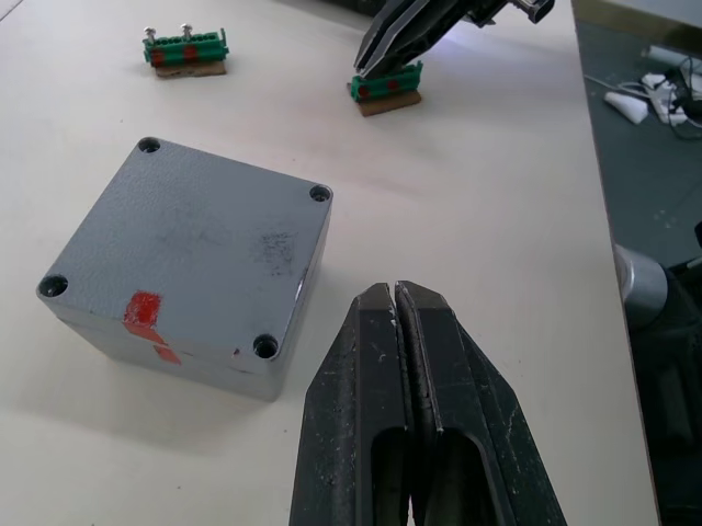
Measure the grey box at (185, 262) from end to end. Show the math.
Physical size ~ 7.7 cm
Opposite edges: (76, 231), (305, 296)
Size in the image = sqrt((305 - 76)**2 + (296 - 231)**2) = 238 px
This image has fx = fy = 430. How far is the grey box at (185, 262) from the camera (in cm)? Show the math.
Distance from the camera = focal length * physical size / size in the image = 430 * 7.7 / 238 = 13.9 cm
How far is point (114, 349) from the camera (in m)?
0.156
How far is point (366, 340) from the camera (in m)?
0.071
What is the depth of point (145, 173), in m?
0.155
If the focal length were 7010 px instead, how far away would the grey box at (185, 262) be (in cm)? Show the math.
Distance from the camera = focal length * physical size / size in the image = 7010 * 7.7 / 238 = 226.8 cm
